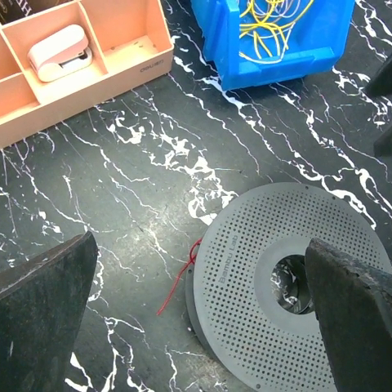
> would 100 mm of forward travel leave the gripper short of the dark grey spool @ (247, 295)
no
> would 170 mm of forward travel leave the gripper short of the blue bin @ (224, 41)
yes
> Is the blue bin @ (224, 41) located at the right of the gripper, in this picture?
yes
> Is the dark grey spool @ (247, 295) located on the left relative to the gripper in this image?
no
